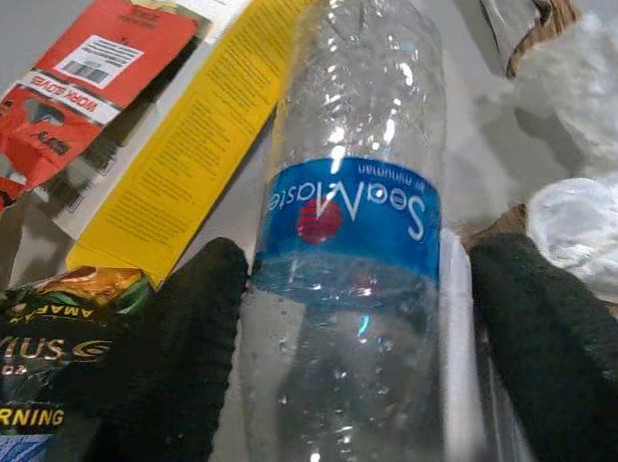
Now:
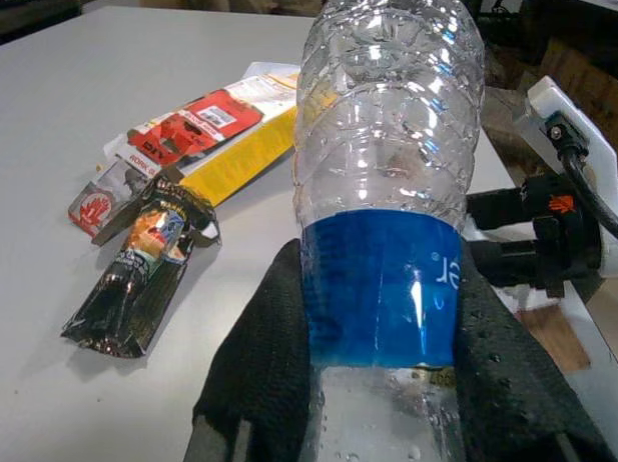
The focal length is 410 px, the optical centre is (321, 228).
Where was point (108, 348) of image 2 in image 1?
out of view
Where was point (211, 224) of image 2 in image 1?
hidden
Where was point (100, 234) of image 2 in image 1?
out of view
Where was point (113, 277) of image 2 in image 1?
out of view
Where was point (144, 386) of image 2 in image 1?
out of view
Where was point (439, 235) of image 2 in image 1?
on the gripper
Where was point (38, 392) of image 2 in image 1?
out of view
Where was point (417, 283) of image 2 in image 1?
moved
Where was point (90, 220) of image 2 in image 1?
out of view
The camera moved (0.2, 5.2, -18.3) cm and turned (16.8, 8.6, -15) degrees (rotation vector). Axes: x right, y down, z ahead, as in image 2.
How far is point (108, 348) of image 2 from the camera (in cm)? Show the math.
In image 1: out of view, so can't triangulate
Estimated depth ≈ 20.6 cm
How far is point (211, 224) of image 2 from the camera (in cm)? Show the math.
In image 1: hidden, so can't triangulate
Estimated depth ≈ 27.0 cm
